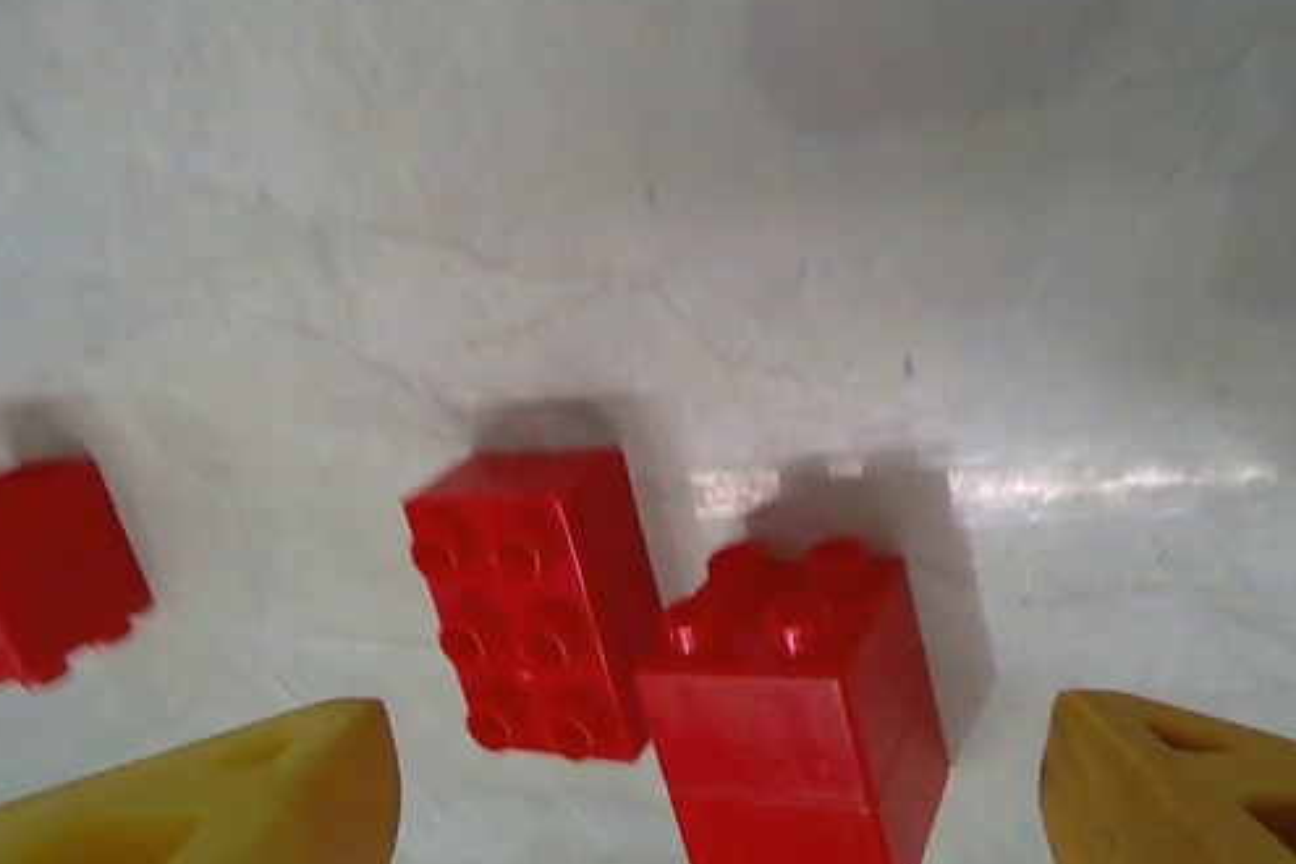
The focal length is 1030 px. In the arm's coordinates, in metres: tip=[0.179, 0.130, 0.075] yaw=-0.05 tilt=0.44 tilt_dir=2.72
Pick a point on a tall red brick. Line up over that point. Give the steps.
Tall red brick: pixel (805, 755)
Going straight down, the gripper lands at: (895, 480)
Gap right in the picture ≈ -0.004 m
Gap up in the picture ≈ -0.027 m
Picture right, in the arm's axes = (cos(yaw), sin(yaw)) = (cos(-0.05), sin(-0.05)) = (0.999, -0.050)
Picture up, in the arm's axes = (-sin(yaw), cos(yaw)) = (0.050, 0.999)
Move = gap right * picture right + gap up * picture up = -0.004 * (0.999, -0.050) + (-0.027) * (0.050, 0.999) = (-0.005, -0.027) m
New position = tip + move = (0.179, 0.130) + (-0.005, -0.027) = (0.174, 0.103) m
Distance to move = sqrt((-0.005)^2 + (-0.027)^2) = 0.027 m
Lined up already (within 0.02 m)? 0.027 >= 0.02, so no
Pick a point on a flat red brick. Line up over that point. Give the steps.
Flat red brick: pixel (530, 598)
Going straight down, the gripper lands at: (895, 480)
Gap right in the picture ≈ -0.053 m
Gap up in the picture ≈ -0.021 m
Picture right, in the arm's axes = (cos(yaw), sin(yaw)) = (cos(-0.05), sin(-0.05)) = (0.999, -0.050)
Picture up, in the arm's axes = (-sin(yaw), cos(yaw)) = (0.050, 0.999)
Move = gap right * picture right + gap up * picture up = -0.053 * (0.999, -0.050) + (-0.021) * (0.050, 0.999) = (-0.054, -0.018) m
New position = tip + move = (0.179, 0.130) + (-0.054, -0.018) = (0.125, 0.112) m
Distance to move = sqrt((-0.054)^2 + (-0.018)^2) = 0.057 m
Lined up already (within 0.02 m)? 0.057 >= 0.02, so no
